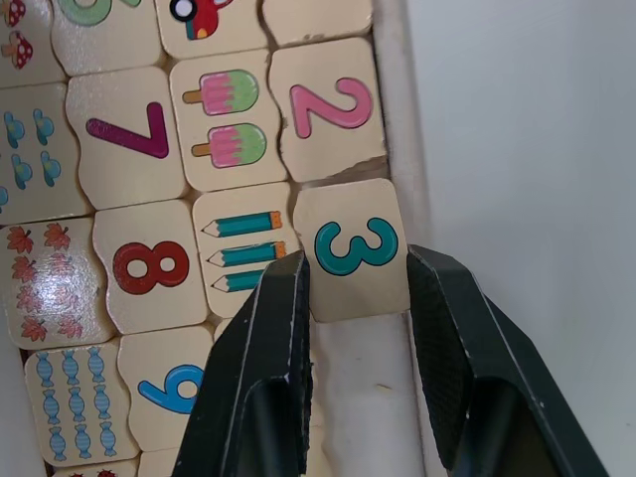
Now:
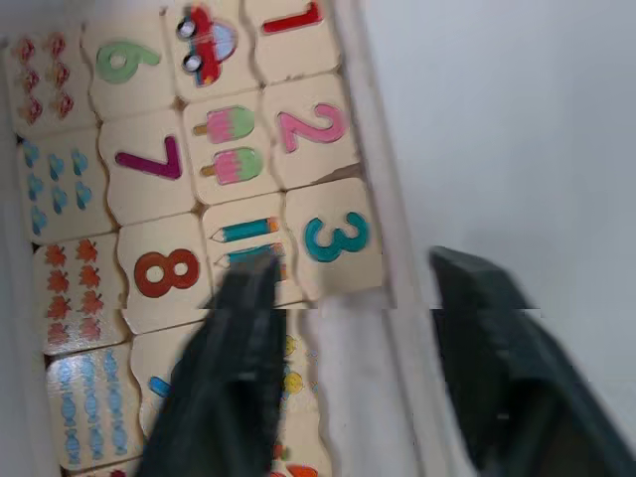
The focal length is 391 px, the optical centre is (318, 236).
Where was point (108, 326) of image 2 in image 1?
[91, 323]
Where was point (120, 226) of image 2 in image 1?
[96, 209]
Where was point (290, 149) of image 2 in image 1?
[304, 133]
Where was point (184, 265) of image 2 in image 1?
[171, 260]
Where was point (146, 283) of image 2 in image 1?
[128, 278]
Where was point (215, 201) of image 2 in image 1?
[209, 187]
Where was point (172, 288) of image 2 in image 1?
[157, 285]
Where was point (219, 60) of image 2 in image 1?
[217, 5]
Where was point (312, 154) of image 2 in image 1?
[330, 141]
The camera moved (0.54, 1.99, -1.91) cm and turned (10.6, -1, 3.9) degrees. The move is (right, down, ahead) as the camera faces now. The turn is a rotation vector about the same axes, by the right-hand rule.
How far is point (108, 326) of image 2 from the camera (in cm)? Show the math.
Match in image 1: (91, 323)
Lens distortion: small
With the camera's turn undone = (91, 323) rotated by (-10.6, 1, -3.9) degrees = (95, 418)
Disparity in y = 418 - 326 = 92 px
Pixels from centre = 418 - 236 = 182 px
Depth = (focal length * move down - pixels from centre * move ahead) / disparity = (391 * 1.99 - 182 * (-1.91)) / 92 = (778.09 - (-347.62)) / 92 = 1125.71 / 92 = 12.2 cm
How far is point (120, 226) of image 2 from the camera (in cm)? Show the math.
Match in image 1: (96, 209)
Lens distortion: small
With the camera's turn undone = (96, 209) rotated by (-10.6, 1, -3.9) degrees = (104, 296)
Disparity in y = 296 - 226 = 70 px
Pixels from centre = 296 - 236 = 60 px
Depth = (focal length * move down - pixels from centre * move ahead) / disparity = (391 * 1.99 - 60 * (-1.91)) / 70 = (778.09 - (-114.6)) / 70 = 892.69 / 70 = 12.8 cm
